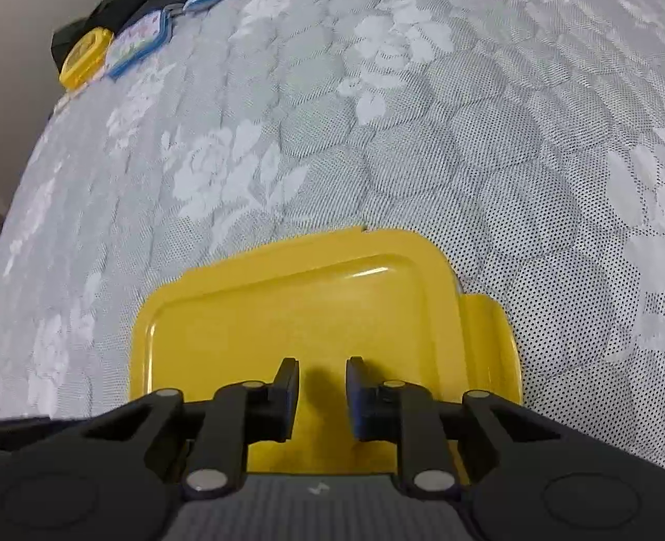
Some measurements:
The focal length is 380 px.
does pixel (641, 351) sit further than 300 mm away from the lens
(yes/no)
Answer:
no
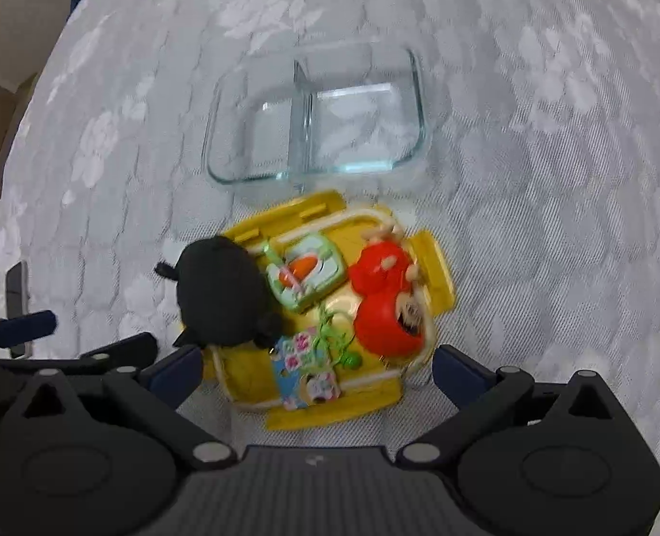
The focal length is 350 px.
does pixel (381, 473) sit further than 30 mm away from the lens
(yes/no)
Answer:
yes
